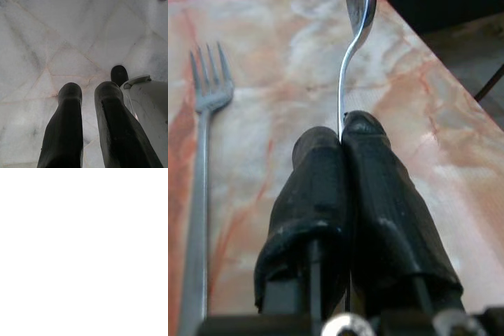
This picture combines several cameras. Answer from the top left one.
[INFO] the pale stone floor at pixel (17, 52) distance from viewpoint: 59.1 centimeters
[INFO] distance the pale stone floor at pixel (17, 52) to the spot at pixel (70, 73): 24.6 centimeters
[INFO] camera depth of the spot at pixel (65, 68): 58.9 centimeters
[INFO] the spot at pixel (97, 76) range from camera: 58.8 centimeters
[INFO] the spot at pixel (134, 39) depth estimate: 56.1 centimeters
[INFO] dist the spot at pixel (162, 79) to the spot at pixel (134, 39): 19.5 centimeters
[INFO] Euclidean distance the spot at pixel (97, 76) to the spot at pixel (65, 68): 13.8 centimeters
